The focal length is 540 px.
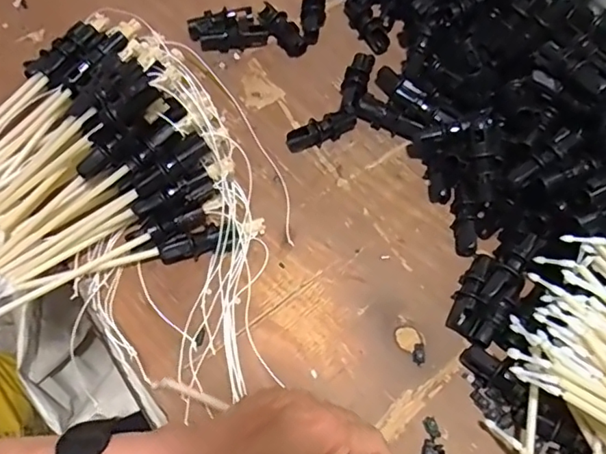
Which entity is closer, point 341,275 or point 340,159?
point 341,275

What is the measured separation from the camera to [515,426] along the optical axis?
0.40m

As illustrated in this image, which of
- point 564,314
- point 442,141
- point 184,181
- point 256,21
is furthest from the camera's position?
point 256,21

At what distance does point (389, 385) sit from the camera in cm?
42.1

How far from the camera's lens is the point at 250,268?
1.486ft

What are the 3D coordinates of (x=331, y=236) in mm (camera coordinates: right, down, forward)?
(25, 8, 474)

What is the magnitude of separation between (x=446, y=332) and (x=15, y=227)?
357mm

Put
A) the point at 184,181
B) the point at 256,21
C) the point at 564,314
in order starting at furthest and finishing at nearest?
the point at 256,21 > the point at 184,181 > the point at 564,314

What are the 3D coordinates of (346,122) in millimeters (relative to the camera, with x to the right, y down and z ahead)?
(41, -97, 505)

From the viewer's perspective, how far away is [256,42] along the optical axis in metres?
0.55

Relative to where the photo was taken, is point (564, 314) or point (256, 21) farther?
point (256, 21)

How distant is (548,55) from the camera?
45.8cm

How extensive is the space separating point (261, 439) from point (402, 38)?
43.5cm

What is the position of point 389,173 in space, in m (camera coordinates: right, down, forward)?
(0.080, -0.050, 0.501)

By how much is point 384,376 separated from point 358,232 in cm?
12.4

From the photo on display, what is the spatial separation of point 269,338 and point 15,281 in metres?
0.21

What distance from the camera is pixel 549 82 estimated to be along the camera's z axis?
1.486 feet

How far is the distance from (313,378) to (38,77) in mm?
367

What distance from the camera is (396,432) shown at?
40.7 centimetres

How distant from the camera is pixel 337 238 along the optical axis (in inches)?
18.61

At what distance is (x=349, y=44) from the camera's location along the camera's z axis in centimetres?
56.4

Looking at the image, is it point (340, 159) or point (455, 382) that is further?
point (340, 159)

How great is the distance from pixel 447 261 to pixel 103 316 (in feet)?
0.94
